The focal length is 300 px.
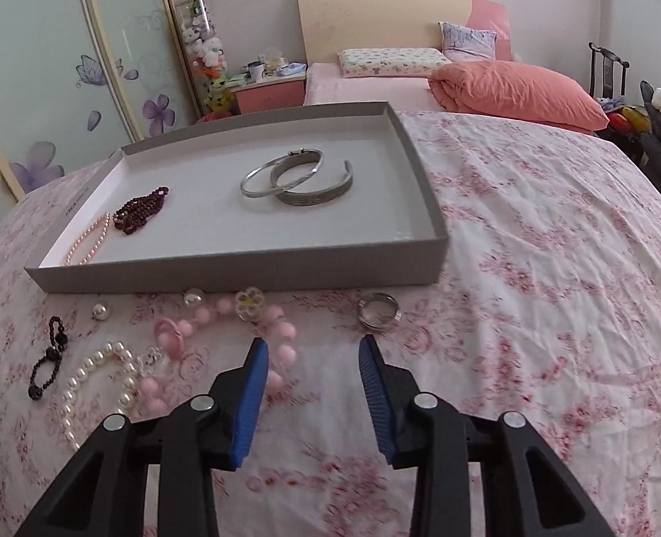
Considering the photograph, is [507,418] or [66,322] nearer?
[507,418]

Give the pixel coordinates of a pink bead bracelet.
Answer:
(217, 333)

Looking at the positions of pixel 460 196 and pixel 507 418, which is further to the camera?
pixel 460 196

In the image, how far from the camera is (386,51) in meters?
1.489

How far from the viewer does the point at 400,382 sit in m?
0.088

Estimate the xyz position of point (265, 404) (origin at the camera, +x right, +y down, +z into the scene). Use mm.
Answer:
(-29, 62, 126)

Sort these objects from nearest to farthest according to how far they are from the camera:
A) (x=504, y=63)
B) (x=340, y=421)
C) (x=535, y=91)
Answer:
(x=340, y=421)
(x=535, y=91)
(x=504, y=63)

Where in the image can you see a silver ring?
(379,311)

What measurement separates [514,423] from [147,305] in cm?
19.9

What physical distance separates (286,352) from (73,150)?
4.518 ft

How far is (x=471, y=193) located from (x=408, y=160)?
2.19 inches

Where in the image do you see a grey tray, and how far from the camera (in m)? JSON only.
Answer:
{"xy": [237, 272], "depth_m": 0.151}

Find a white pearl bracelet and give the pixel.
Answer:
(92, 384)

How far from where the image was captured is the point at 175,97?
1604mm

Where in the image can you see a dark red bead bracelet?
(141, 209)

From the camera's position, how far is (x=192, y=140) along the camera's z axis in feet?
0.963

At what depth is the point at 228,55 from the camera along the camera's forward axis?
1653 mm

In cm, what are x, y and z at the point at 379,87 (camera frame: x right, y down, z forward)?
(24.7, -86.5, 125.6)

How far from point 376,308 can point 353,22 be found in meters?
2.081

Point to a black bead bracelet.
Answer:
(48, 360)

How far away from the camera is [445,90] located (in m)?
1.057

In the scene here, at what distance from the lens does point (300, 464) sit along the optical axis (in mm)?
106

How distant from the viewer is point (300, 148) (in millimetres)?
274
